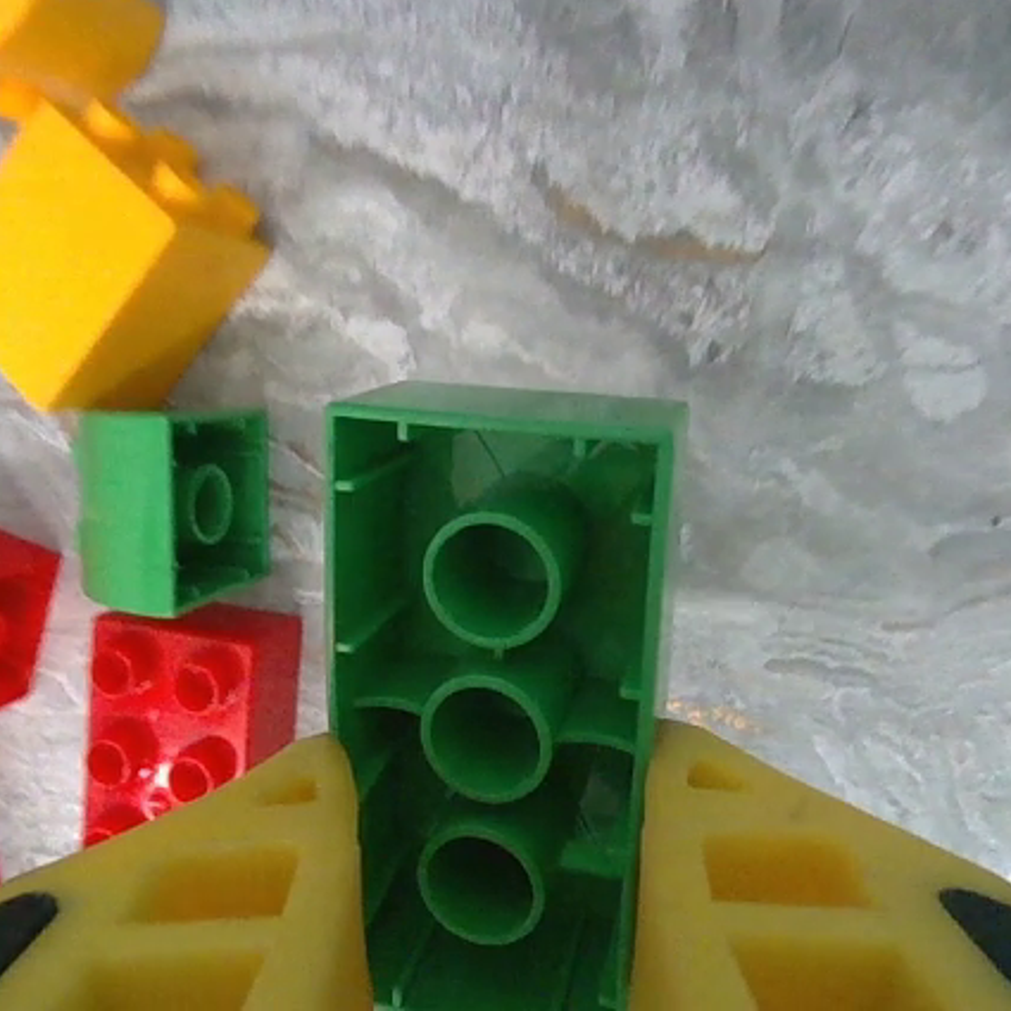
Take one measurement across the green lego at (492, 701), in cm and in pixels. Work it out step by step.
True size: about 3.0 cm
Edges: (331, 690), (656, 713)
Size in the image = sqrt((656 - 331)^2 + (713 - 690)^2) = 326 px
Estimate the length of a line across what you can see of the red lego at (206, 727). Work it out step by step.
True size: about 3.5 cm
Edges: (91, 721), (292, 732)
Size in the image = sqrt((292 - 91)^2 + (732 - 721)^2) = 201 px
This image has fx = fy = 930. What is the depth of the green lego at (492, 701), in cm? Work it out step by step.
Distance = focal length * true size / size in the image = 930 * 3.0 / 326 = 8.6 cm
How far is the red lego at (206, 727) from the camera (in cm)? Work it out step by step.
Distance = focal length * true size / size in the image = 930 * 3.5 / 201 = 16.2 cm
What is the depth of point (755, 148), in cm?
14.7
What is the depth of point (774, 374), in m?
0.15
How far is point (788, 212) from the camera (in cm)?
14.7
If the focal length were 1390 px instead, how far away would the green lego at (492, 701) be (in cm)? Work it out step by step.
Distance = focal length * true size / size in the image = 1390 * 3.0 / 326 = 12.8 cm
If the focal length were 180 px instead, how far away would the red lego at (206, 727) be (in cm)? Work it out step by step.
Distance = focal length * true size / size in the image = 180 * 3.5 / 201 = 3.1 cm
